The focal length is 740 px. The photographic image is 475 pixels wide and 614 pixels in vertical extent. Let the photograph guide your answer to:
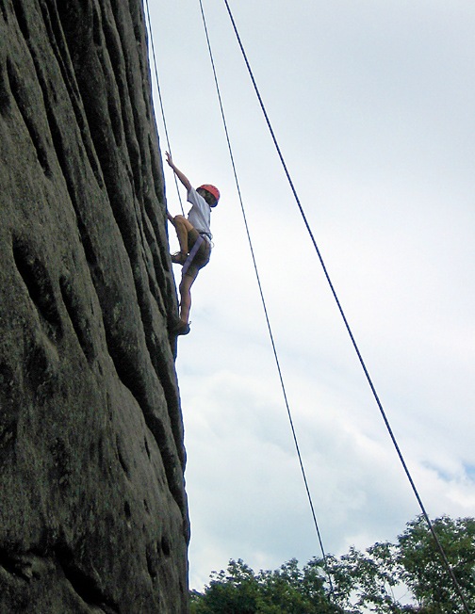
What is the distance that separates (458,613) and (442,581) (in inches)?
59.8

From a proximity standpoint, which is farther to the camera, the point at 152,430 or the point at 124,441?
the point at 152,430

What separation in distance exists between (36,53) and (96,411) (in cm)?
194

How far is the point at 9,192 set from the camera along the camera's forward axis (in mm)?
3191

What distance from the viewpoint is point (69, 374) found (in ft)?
12.0

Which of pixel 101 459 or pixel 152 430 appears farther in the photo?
pixel 152 430

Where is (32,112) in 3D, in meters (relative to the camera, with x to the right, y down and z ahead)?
(-1.01, -0.96, 3.64)

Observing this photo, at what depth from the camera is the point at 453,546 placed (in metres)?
26.5

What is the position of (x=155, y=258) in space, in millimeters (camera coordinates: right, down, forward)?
(-717, -427, 6477)

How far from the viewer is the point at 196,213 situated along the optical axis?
27.9 feet

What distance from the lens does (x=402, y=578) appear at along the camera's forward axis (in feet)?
89.7

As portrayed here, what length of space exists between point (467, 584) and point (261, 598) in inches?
290

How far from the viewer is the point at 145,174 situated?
623cm

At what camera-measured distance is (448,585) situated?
84.9 ft

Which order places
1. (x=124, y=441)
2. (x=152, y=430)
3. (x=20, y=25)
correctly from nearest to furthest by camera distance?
(x=20, y=25), (x=124, y=441), (x=152, y=430)

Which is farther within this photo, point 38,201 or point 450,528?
point 450,528

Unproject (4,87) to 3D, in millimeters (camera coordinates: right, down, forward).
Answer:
(-1053, -994, 3326)

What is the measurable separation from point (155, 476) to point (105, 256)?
171cm

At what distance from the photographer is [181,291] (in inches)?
314

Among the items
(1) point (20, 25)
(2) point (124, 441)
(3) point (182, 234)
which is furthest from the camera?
(3) point (182, 234)

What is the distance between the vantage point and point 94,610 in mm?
3812

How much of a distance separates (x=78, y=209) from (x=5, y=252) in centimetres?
131

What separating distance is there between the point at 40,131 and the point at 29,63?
1.17 ft
